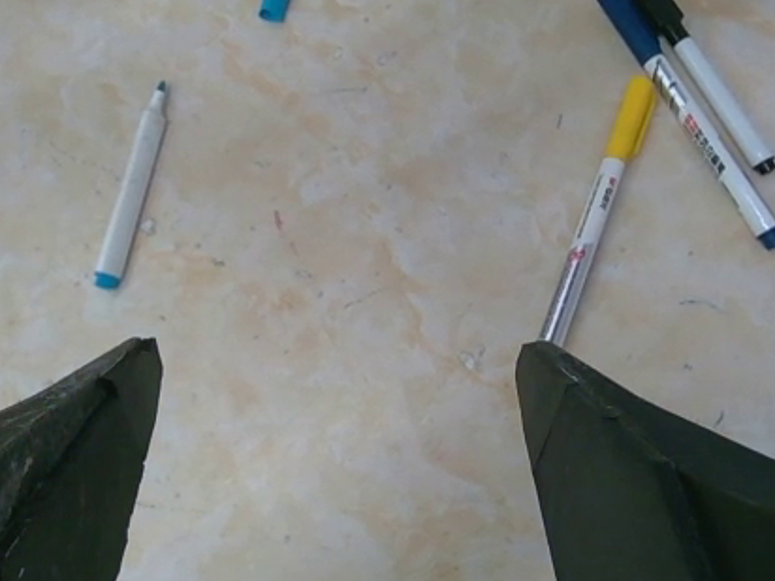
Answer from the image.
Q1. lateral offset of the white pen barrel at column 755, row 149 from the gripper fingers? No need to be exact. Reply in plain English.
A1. 0.18 metres right, more or less.

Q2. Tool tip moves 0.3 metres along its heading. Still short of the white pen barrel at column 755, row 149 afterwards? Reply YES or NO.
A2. NO.

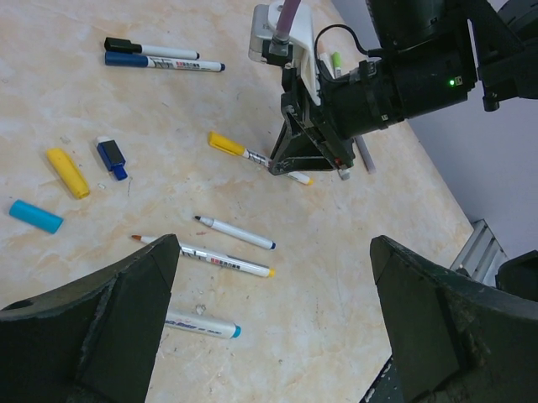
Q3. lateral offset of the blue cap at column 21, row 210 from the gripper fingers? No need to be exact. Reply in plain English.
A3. 0.17 metres left, more or less.

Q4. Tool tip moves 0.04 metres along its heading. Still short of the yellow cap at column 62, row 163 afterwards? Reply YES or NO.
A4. YES.

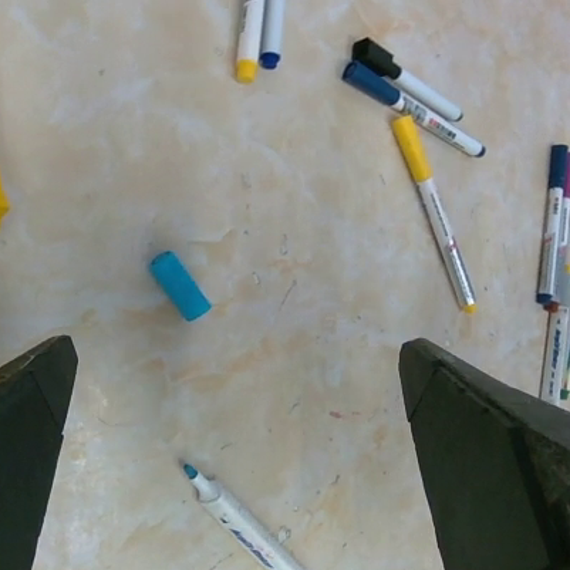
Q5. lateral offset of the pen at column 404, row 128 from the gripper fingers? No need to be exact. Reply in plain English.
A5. 0.10 metres right, more or less.

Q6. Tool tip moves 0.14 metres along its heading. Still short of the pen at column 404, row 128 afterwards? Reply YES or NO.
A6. YES.

